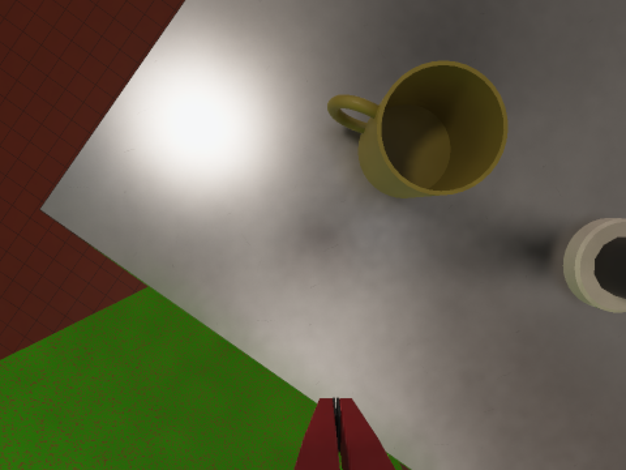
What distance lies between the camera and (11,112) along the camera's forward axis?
1053mm

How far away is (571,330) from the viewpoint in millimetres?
384

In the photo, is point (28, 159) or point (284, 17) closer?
point (284, 17)

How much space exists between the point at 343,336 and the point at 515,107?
0.276m

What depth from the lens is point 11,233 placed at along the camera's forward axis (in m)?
1.077

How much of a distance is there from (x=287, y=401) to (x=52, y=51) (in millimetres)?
1091

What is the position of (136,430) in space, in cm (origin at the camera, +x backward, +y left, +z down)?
(-58.2, 26.0, 28.8)

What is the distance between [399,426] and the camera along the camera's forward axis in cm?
39.1

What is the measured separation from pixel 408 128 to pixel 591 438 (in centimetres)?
36.5

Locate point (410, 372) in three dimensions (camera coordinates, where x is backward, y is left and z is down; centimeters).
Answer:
(-38.7, -9.8, 13.7)

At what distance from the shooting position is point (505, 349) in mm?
385

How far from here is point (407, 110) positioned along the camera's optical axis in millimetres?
364

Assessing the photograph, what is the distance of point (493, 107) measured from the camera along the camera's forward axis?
0.272 meters

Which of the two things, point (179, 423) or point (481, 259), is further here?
point (179, 423)

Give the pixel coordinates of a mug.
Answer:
(428, 131)

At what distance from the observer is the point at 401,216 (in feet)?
1.231

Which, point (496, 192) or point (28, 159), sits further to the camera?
point (28, 159)

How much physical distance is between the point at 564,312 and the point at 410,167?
0.697 feet
